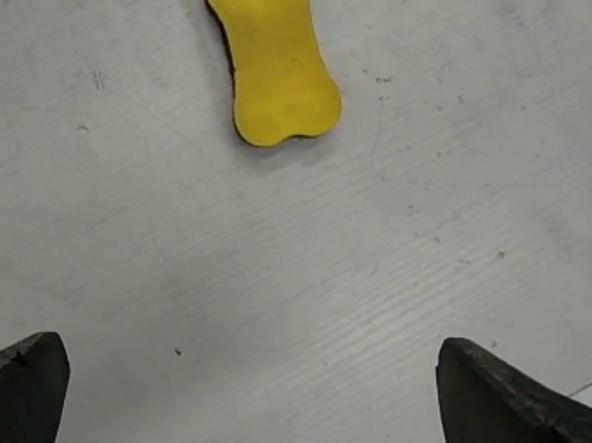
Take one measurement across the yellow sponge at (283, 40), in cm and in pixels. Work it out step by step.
Actual span ≈ 3.4 cm
Endpoints: (228, 53), (316, 34)
Span in the image = sqrt((316 - 228)^2 + (53 - 34)^2) = 90 px
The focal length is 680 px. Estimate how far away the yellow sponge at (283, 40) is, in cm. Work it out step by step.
Distance = focal length * actual span / span in the image = 680 * 3.4 / 90 = 25.7 cm
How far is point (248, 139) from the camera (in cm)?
25.3
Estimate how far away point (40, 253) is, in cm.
26.3
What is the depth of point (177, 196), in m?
0.268
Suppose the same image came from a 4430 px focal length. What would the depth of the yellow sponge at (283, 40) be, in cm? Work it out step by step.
Distance = focal length * actual span / span in the image = 4430 * 3.4 / 90 = 167.4 cm
